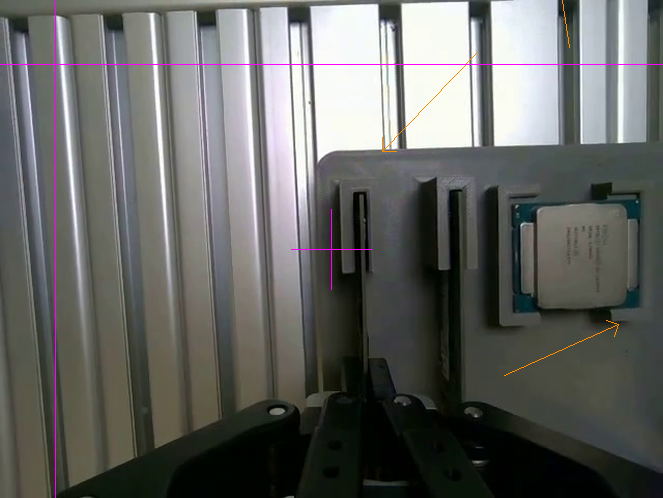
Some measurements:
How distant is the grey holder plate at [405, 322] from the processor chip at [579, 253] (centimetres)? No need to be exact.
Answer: 7
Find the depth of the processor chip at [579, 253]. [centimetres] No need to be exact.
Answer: 16
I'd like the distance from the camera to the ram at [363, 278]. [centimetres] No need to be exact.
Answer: 16
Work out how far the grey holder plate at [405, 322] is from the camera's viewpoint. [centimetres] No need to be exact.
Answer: 17
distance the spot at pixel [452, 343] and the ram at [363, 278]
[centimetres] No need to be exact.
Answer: 4
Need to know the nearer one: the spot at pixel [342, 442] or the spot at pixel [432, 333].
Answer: spot at pixel [342, 442]
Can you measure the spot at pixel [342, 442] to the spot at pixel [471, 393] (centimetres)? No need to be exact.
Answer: 11
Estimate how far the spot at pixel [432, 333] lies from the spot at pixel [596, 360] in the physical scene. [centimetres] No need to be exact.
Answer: 7
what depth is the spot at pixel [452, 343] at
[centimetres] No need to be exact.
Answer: 16
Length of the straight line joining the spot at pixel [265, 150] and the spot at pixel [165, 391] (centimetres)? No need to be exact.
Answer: 12
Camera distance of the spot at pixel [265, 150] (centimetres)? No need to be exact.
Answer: 18
